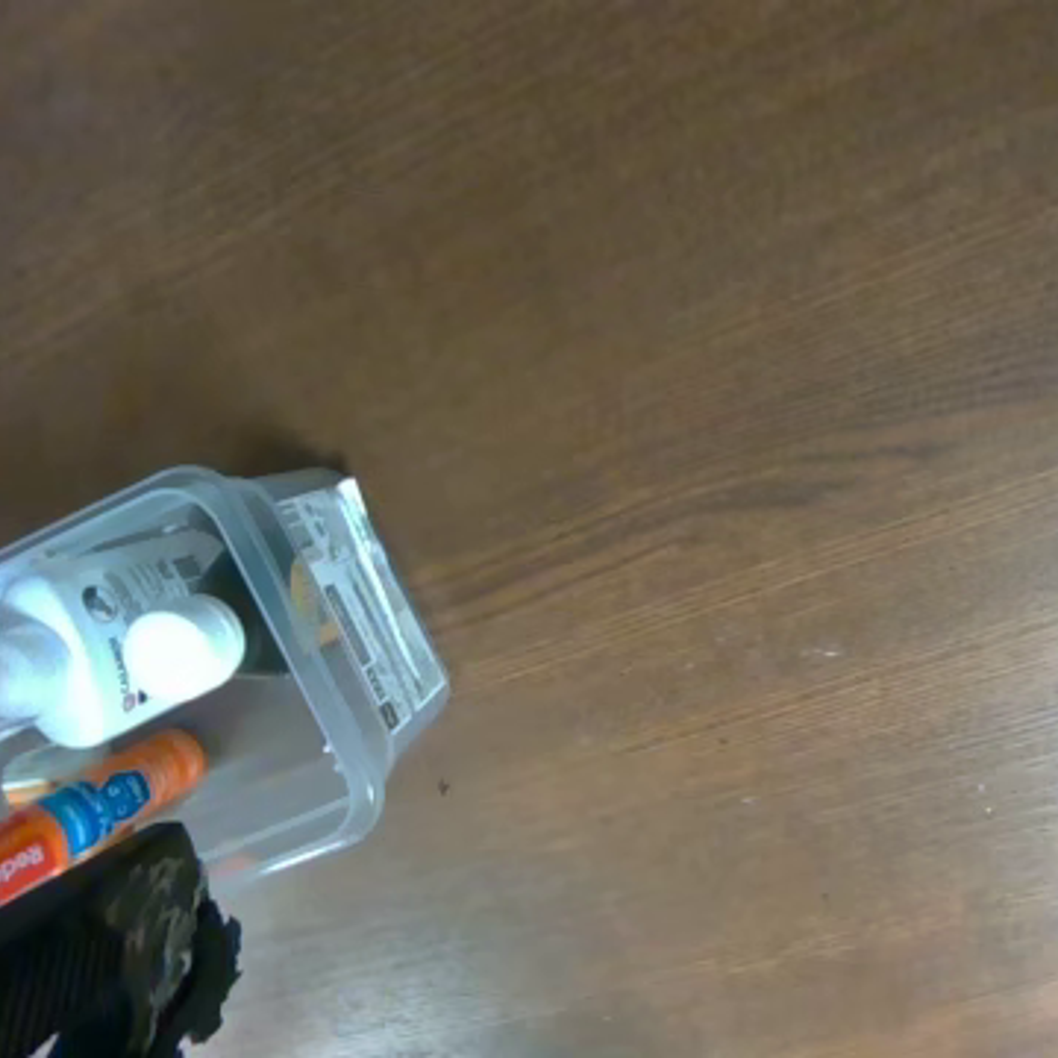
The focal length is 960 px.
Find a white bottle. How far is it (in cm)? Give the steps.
Pixel: (51, 674)
Endpoints: (32, 575), (80, 745)
Apparent size = √((80 - 32)² + (745 - 575)²) = 177 px
True size ≈ 5.9 cm
Depth = focal length · true size / apparent size = 960 · 5.9 / 177 = 32.0 cm
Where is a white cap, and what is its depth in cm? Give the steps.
Pixel: (186, 642)
Endpoints: (129, 673), (242, 624)
Apparent size = √((242 - 129)² + (673 - 624)²) = 123 px
True size ≈ 3.5 cm
Depth = focal length · true size / apparent size = 960 · 3.5 / 123 = 27.3 cm
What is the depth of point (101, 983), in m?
0.077
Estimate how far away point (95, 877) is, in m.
0.082
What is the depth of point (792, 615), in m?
0.372
